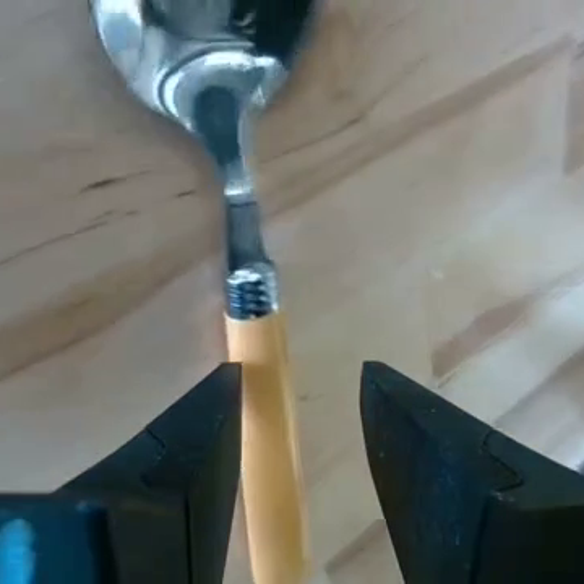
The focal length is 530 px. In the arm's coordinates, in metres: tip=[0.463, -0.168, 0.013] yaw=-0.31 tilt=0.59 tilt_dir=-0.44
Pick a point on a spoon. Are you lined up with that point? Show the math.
Spoon: at (200, 51)
Going straight down, the gripper lands at: (281, 367)
Error right in the picture ≈ -0.012 m
Error up in the picture ≈ 0.064 m
Picture right, in the arm's axes = (cos(yaw), sin(yaw)) = (cos(-0.31), sin(-0.31)) = (0.952, -0.305)
Picture up, in the arm's axes = (-sin(yaw), cos(yaw)) = (0.305, 0.952)
Move = error right · picture right + error up · picture up = -0.012 · (0.952, -0.305) + 0.064 · (0.305, 0.952) = (0.008, 0.065) m
New position = tip + move = (0.463, -0.168) + (0.008, 0.065) = (0.471, -0.103) m
Length of the move = √(0.008² + 0.065²) = 0.065 m
Lined up (within 0.02 m)? 0.065 ≥ 0.02, so no
